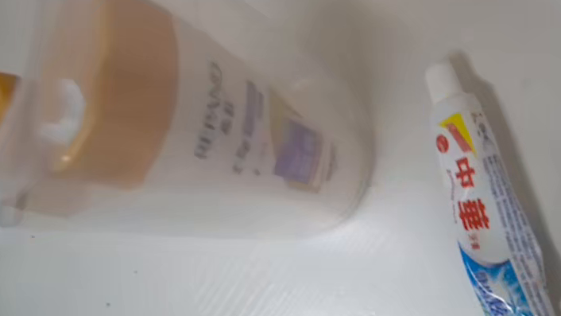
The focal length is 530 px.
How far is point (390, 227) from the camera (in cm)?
21.0
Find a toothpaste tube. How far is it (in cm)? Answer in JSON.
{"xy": [497, 243], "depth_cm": 18.0}
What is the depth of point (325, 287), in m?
0.220
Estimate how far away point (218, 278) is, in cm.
24.4
